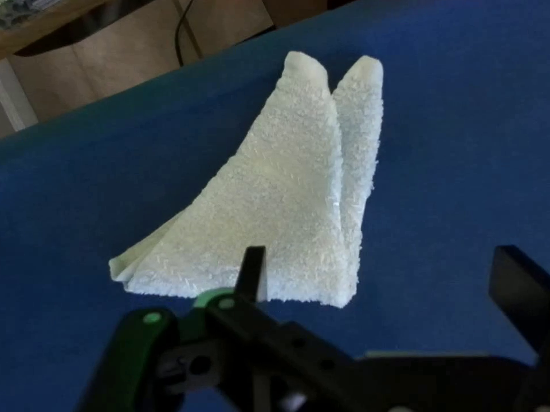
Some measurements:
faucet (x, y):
Faucet not found.
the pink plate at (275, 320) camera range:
No pink plate in view.
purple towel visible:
No.
